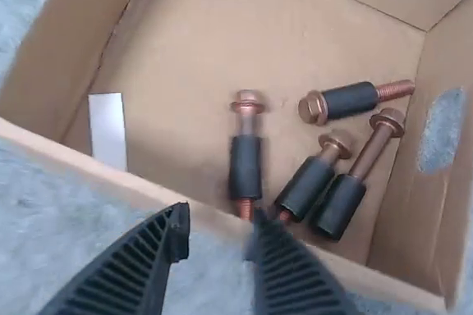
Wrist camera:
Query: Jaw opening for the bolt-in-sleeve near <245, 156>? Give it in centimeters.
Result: roughly 1.7 centimeters
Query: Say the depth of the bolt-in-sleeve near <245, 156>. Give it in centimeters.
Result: 20.6 centimeters.
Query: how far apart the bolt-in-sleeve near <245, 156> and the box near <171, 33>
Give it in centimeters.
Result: I'd say 9.3 centimeters.
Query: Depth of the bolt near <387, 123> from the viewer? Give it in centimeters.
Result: The depth is 21.8 centimeters.
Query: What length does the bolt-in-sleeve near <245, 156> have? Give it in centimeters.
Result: 3.6 centimeters, roughly.
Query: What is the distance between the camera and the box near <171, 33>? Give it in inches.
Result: Estimated at 9.1 inches.
